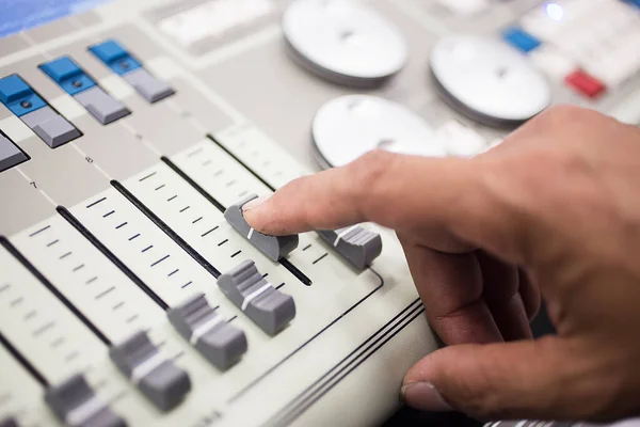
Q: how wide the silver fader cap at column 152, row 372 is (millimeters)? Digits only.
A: 11
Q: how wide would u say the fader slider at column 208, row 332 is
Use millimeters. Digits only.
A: 11
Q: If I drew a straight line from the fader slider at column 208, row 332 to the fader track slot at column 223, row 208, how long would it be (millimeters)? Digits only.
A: 56
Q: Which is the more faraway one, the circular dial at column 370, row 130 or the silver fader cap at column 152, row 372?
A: circular dial
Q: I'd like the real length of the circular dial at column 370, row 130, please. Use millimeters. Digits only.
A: 45
